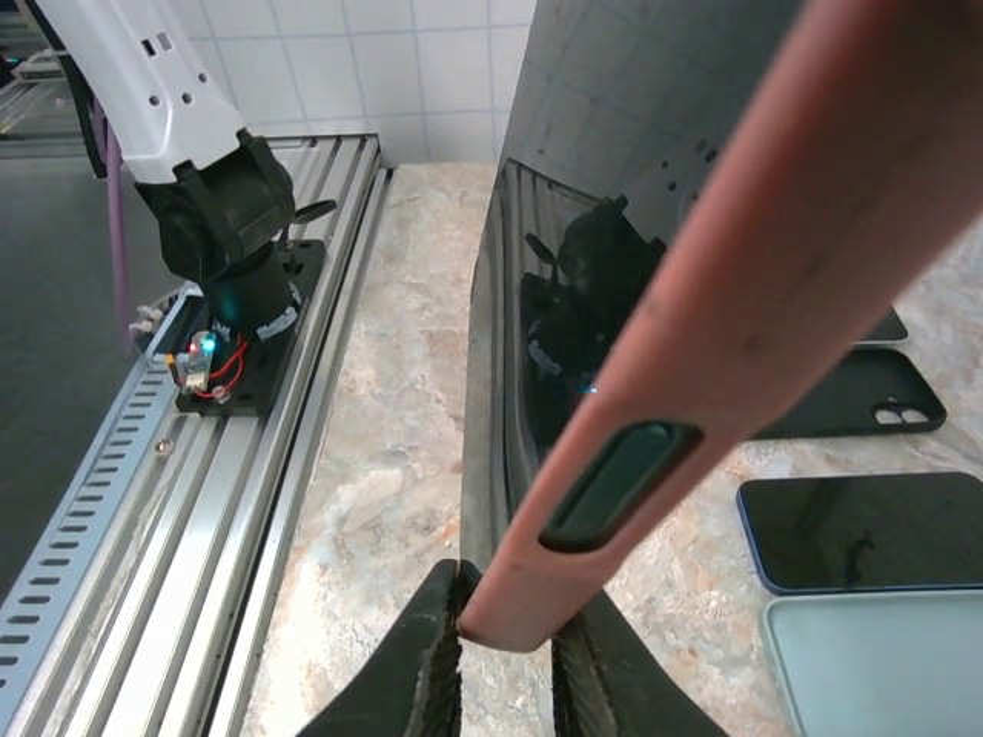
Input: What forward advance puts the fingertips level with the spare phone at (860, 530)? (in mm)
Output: 199 mm.
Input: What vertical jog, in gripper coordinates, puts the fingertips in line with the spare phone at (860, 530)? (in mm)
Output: Down by 160 mm.
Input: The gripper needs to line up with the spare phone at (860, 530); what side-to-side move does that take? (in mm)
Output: Right by 204 mm.
